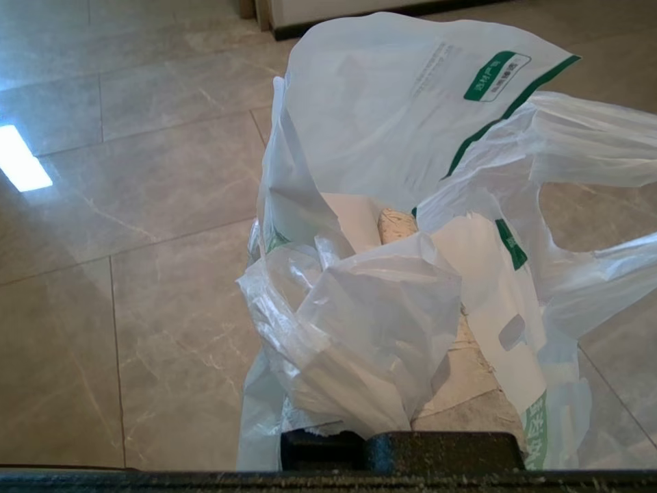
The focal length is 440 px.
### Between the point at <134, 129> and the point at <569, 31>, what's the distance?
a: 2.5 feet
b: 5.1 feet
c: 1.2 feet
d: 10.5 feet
b

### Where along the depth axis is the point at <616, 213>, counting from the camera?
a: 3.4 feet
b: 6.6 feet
a

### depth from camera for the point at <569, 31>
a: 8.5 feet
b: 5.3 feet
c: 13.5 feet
b

